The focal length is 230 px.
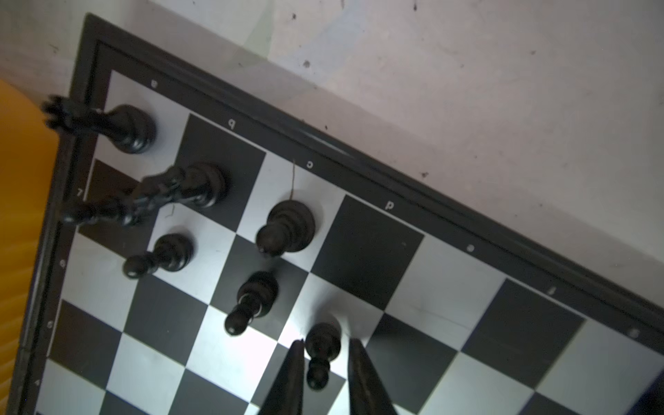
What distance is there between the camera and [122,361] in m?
0.119

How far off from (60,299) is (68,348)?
0.085 ft

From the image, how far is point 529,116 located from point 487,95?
20 millimetres

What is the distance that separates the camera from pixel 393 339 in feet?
0.333

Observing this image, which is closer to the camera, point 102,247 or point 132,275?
point 132,275

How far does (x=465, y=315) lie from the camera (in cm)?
9.7

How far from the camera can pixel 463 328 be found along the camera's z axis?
9.8cm

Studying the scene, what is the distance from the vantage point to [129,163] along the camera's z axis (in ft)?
0.335

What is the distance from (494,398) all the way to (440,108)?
0.401 ft

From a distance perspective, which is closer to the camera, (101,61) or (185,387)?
(101,61)

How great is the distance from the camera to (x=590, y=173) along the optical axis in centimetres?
10.3

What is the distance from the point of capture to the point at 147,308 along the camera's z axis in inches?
4.42

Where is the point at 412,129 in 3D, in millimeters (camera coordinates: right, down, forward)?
(40, -39, 107)

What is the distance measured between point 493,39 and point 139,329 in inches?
8.03

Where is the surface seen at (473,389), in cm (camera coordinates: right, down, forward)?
(6.5, 7.0, 10.2)

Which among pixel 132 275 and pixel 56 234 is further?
pixel 56 234

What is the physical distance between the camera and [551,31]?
96 mm

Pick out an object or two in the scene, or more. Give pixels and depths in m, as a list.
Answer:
- black pawn (320, 356): 0.090 m
- board (366, 251): 0.097 m
